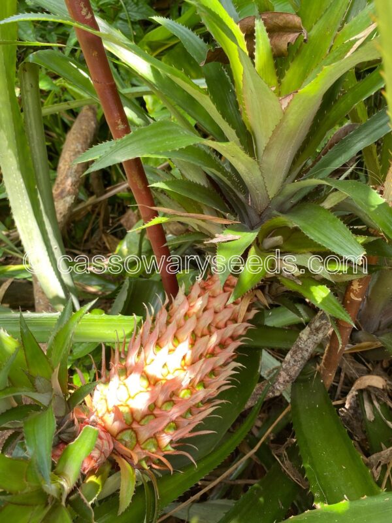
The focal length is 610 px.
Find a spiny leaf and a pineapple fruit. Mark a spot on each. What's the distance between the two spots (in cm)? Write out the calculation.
Spiny leaf: pixel (326, 444), depth ≈ 50.6 cm
Pineapple fruit: pixel (168, 376), depth ≈ 47.1 cm
Offset across the image ≈ 14.6 cm
Depth offset = 50.6 − 47.1 = 3.5 cm
Distance = √(offset across the image² + depth offset²) = √(14.6² + 3.5²) = 15.0 cm
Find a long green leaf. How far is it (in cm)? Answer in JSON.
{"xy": [41, 161], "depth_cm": 57.9}
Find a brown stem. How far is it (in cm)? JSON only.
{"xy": [343, 327], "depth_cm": 51.2}
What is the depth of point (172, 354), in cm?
47.7
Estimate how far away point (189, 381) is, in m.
0.469
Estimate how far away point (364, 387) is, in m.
0.592
